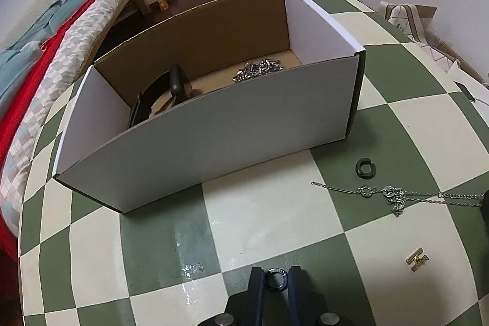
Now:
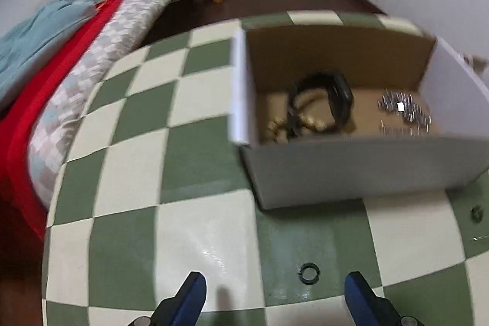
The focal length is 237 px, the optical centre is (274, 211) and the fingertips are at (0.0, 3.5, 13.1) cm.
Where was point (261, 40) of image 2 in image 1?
[113, 59]
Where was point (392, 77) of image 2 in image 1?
[258, 46]
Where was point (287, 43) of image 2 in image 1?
[144, 51]
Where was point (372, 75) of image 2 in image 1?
[236, 52]
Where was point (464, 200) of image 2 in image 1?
[344, 154]
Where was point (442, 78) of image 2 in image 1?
[298, 23]
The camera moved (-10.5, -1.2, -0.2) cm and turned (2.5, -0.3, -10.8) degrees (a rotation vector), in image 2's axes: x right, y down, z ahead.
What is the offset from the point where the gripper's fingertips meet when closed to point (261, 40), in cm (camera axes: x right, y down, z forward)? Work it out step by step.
Match in image 1: (113, 59)
Lens distortion: too large to triangulate
Estimated depth ≈ 14.7 cm
Right of the camera ≈ -1.0 cm
Down from the camera ≈ -13.1 cm
From the fingertips = (right, down, depth) - fingertips = (-1.0, -13.1, 14.7) - (0.0, 3.5, 13.1) = (-1.0, -16.6, 1.6) cm
Is that point where the fingertips would close? no
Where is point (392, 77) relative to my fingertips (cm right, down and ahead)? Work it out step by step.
Match in image 1: (258, 46)
Lens distortion: too large to triangulate
Estimated depth ≈ 18.0 cm
Right of the camera ≈ 11.3 cm
Down from the camera ≈ -12.8 cm
From the fingertips = (right, down, depth) - fingertips = (11.3, -12.8, 18.0) - (0.0, 3.5, 13.1) = (11.3, -16.3, 4.9) cm
Is that point where the fingertips would close? no
